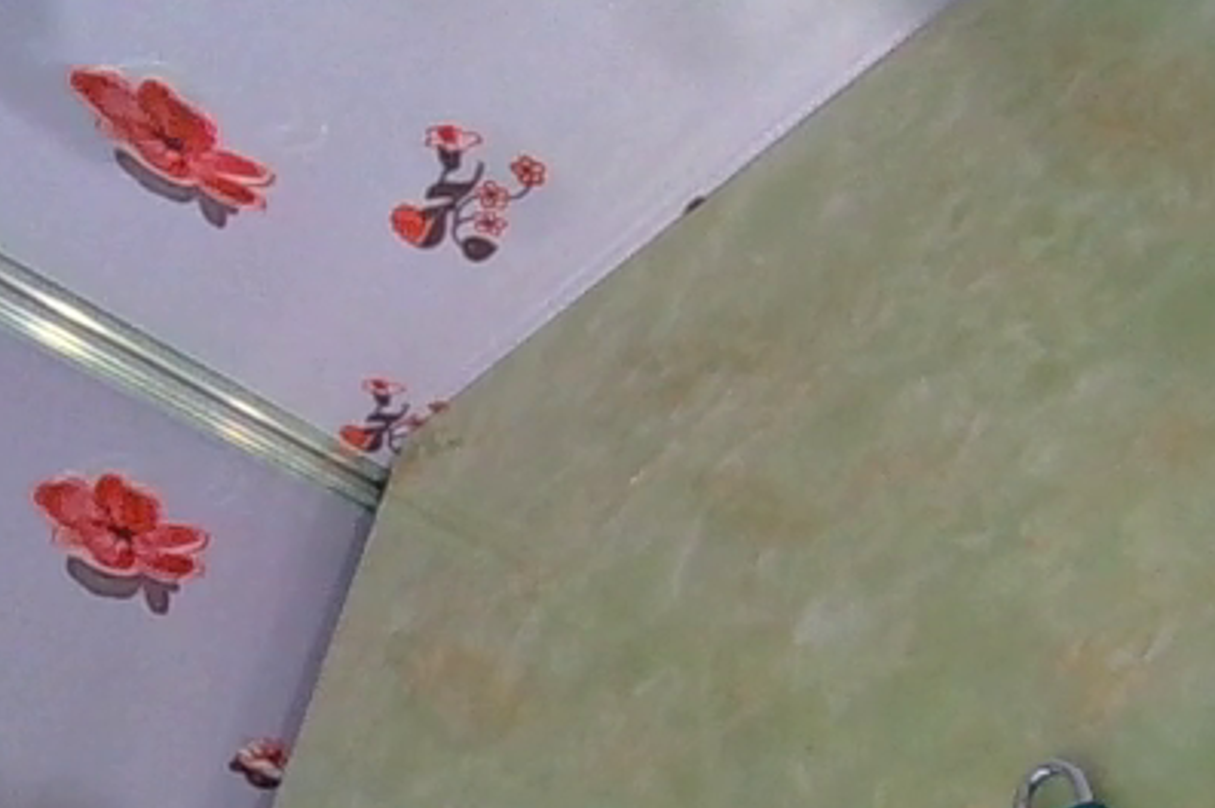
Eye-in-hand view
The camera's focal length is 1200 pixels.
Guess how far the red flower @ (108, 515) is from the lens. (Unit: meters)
Roughly 0.824 meters from the viewpoint.
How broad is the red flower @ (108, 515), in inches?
The red flower @ (108, 515): about 2.6 inches.
